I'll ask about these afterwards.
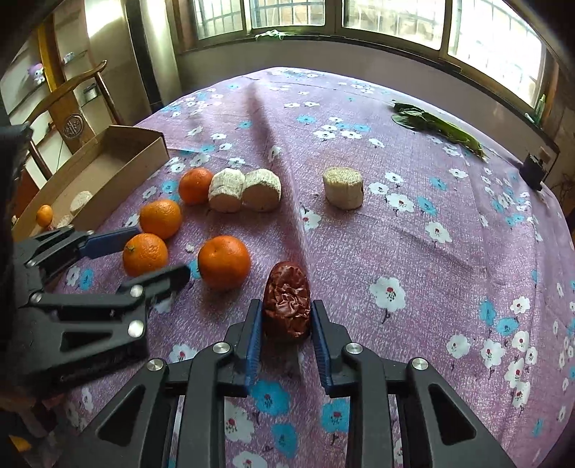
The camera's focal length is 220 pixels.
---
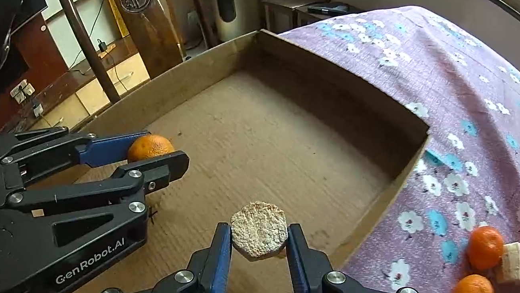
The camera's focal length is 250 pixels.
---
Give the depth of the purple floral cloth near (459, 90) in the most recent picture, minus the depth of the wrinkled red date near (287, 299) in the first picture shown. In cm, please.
11.6
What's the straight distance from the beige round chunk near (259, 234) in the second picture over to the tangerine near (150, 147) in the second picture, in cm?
8.7
